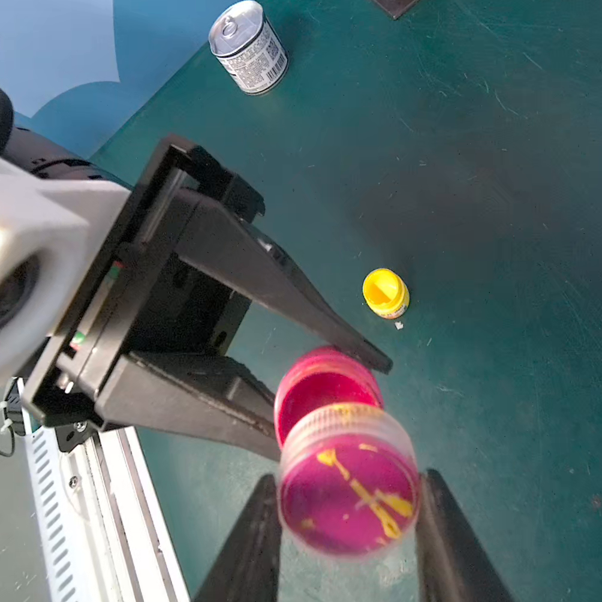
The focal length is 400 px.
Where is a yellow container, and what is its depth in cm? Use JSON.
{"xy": [385, 290], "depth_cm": 32.8}
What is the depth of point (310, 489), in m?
0.087
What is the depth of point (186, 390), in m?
0.130
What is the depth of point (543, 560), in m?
0.258
